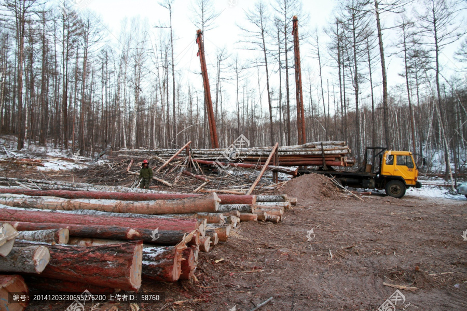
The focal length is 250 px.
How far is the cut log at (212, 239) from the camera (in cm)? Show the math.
Edge pixels: (207, 229), (215, 245)
Actual span ≈ 28.7 cm
Apparent span = √((215 - 207)² + (245 - 229)²) = 18 px
Depth = focal length × actual span / apparent span = 250 × 28.7 / 18 = 398.6 cm
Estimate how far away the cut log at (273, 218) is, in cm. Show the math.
Edge pixels: (266, 217), (280, 219)
Actual span ≈ 34.7 cm
Apparent span = √((280 - 266)² + (219 - 217)²) = 14 px
Depth = focal length × actual span / apparent span = 250 × 34.7 / 14 = 619.6 cm
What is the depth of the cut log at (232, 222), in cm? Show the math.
Edge pixels: (225, 221), (239, 221)
Actual span ≈ 30.9 cm
Apparent span = 239 - 225 = 14 px
Depth = focal length × actual span / apparent span = 250 × 30.9 / 14 = 551.8 cm
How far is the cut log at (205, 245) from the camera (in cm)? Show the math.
Edge pixels: (204, 236), (204, 252)
Actual span ≈ 24.7 cm
Apparent span = 252 - 236 = 16 px
Depth = focal length × actual span / apparent span = 250 × 24.7 / 16 = 385.9 cm
